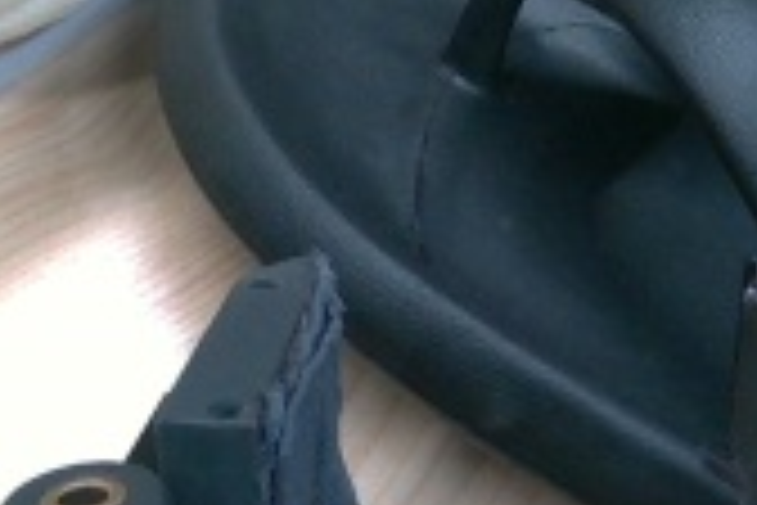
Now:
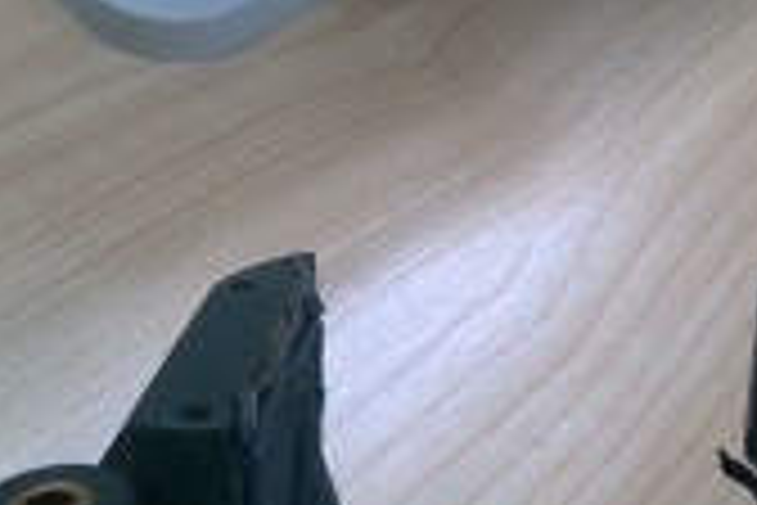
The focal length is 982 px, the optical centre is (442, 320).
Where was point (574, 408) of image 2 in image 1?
out of view
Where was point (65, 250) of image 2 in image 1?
out of view
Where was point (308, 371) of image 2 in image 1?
on the gripper
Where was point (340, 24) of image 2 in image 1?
[18, 121]
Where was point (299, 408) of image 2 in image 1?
on the gripper
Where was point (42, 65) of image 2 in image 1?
out of view
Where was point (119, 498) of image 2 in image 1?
on the gripper
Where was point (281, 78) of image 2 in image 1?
out of view
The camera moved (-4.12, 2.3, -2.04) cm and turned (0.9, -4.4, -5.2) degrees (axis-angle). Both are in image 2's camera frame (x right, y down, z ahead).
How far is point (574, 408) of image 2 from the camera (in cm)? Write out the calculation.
Match in image 1: out of view, so can't triangulate
Depth by eye ~ 18.7 cm
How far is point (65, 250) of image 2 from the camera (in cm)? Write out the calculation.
Match in image 1: out of view, so can't triangulate
Depth by eye ~ 17.7 cm
